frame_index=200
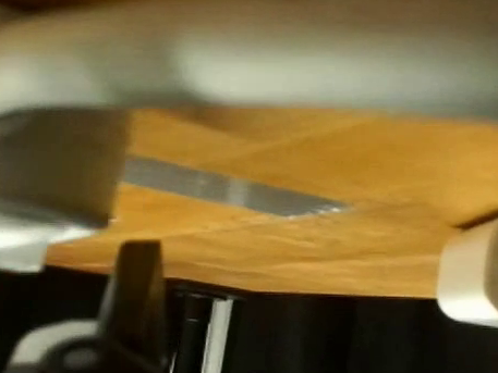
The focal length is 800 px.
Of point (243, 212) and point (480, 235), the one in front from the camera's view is point (480, 235).
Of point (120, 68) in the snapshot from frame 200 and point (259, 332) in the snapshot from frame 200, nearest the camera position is point (120, 68) in the snapshot from frame 200.
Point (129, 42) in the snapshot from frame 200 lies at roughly 8 cm from the camera.
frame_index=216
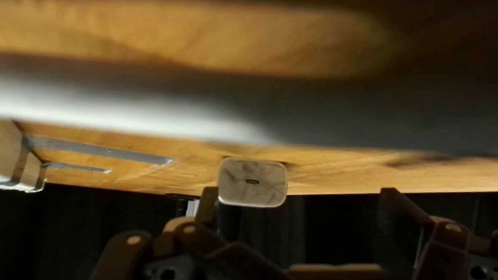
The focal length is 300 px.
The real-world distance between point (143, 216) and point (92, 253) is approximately 15 cm.
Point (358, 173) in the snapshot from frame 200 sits 18 cm from the camera.
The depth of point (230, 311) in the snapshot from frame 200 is 86 cm.
